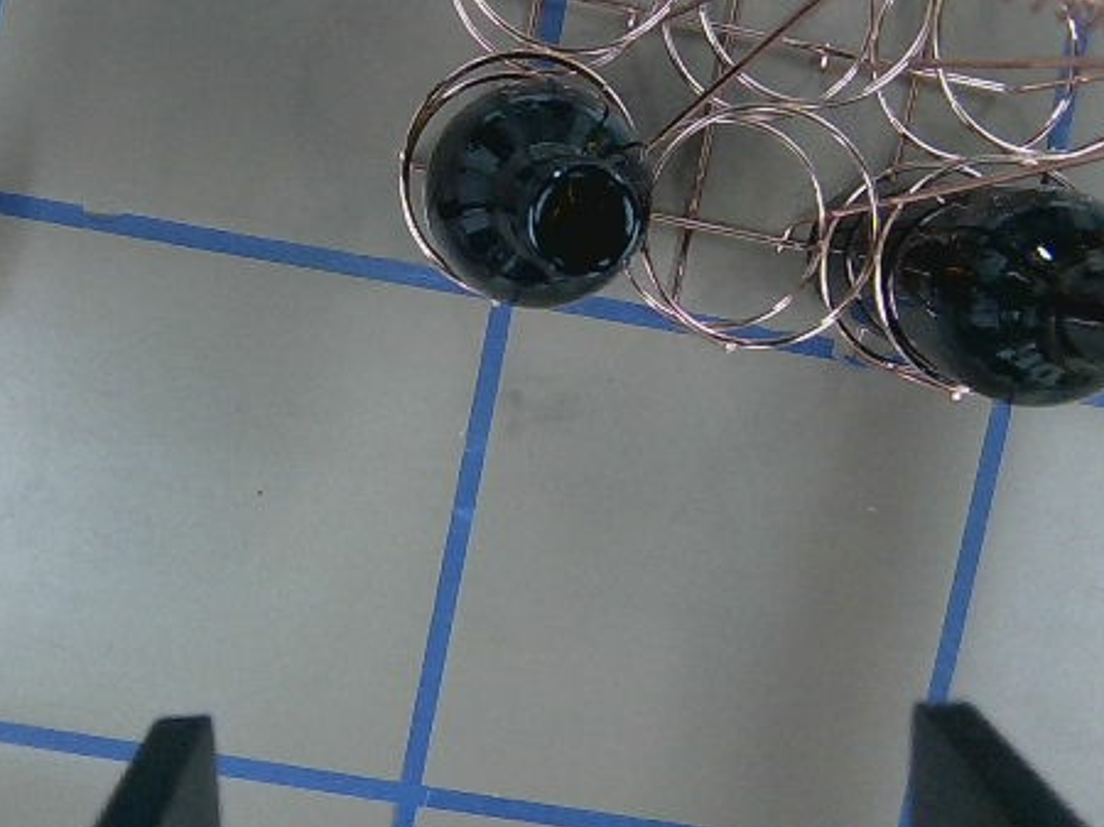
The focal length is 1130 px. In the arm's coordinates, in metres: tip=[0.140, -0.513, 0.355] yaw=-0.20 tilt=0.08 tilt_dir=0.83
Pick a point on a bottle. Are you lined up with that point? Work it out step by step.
Bottle: at (540, 190)
Spot straight below the gripper: (471, 422)
Offset right in the picture ~ 0.009 m
Offset up in the picture ~ 0.083 m
Picture right, in the arm's axes = (cos(yaw), sin(yaw)) = (cos(-0.20), sin(-0.20)) = (0.980, -0.199)
Picture up, in the arm's axes = (-sin(yaw), cos(yaw)) = (0.199, 0.980)
Move = offset right * picture right + offset up * picture up = 0.009 * (0.980, -0.199) + 0.083 * (0.199, 0.980) = (0.025, 0.080) m
Target = tip + move = (0.140, -0.513) + (0.025, 0.080) = (0.165, -0.433) m
Distance to move = sqrt(0.025**2 + 0.080**2) = 0.084 m
Lined up (within 0.02 m)? 0.084 >= 0.02, so no
